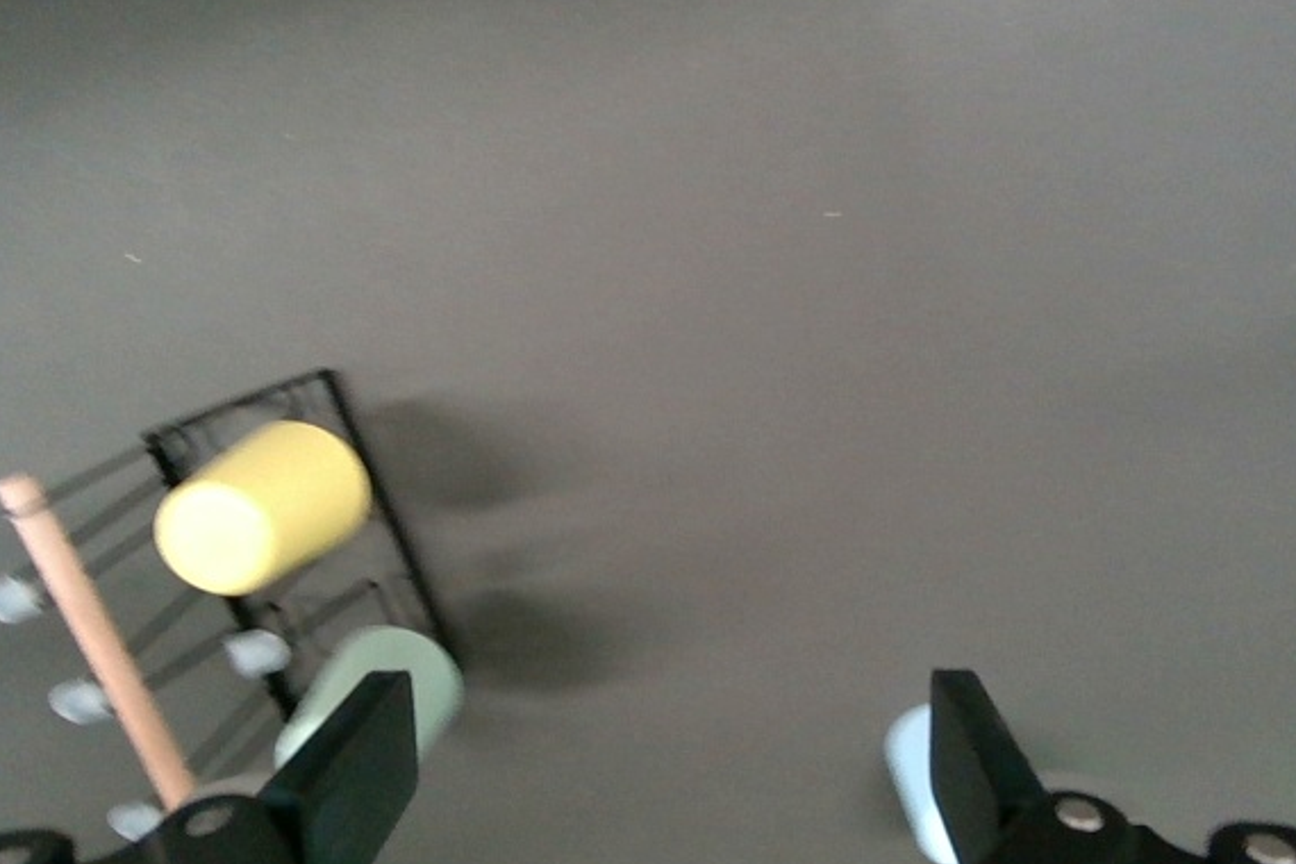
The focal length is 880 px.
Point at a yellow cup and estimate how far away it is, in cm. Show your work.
Pixel: (280, 501)
Edge pixels: (174, 570), (353, 450)
Span in pixels = sqrt((353 - 174)^2 + (570 - 450)^2) = 216 px
Actual span: about 10.9 cm
Distance from the camera = focal length * actual span / span in pixels = 880 * 10.9 / 216 = 44.4 cm
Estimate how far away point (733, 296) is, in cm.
53.8
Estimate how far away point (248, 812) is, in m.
0.108
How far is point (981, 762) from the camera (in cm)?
11.9
